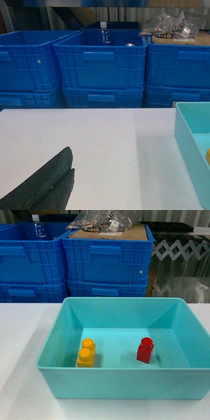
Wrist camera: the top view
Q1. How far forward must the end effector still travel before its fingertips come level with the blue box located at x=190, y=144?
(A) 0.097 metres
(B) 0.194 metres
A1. B

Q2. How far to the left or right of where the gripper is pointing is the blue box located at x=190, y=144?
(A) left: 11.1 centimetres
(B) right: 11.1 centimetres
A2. B

